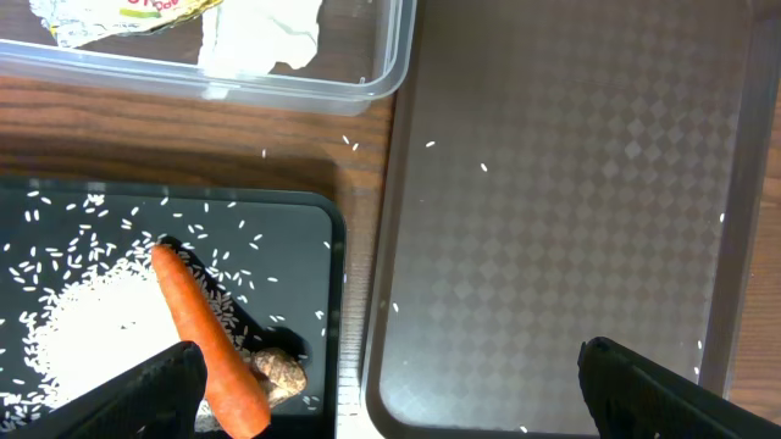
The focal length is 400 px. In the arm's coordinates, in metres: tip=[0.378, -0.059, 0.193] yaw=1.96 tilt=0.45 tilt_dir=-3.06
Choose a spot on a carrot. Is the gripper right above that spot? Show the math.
Carrot: pixel (237, 400)
Going straight down, the gripper lands at: (352, 257)
Error right in the picture ~ -0.073 m
Error up in the picture ~ -0.083 m
Picture right, in the arm's axes = (cos(yaw), sin(yaw)) = (cos(1.96), sin(1.96)) = (-0.379, 0.925)
Picture up, in the arm's axes = (-sin(yaw), cos(yaw)) = (-0.925, -0.379)
Move = error right * picture right + error up * picture up = -0.073 * (-0.379, 0.925) + (-0.083) * (-0.925, -0.379) = (0.104, -0.036) m
Goal = tip + move = (0.378, -0.059) + (0.104, -0.036) = (0.482, -0.095) m
Length of the move = sqrt(0.104**2 + (-0.036)**2) = 0.110 m
Lined up (within 0.02 m)? 0.110 >= 0.02, so no
